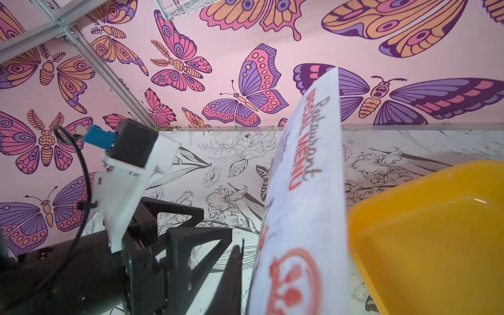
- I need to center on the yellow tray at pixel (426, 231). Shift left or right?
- Right.
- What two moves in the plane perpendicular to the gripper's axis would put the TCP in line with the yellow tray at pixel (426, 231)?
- Right: 270 mm and down: 130 mm.
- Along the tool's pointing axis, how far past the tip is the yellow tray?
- Approximately 131 mm.
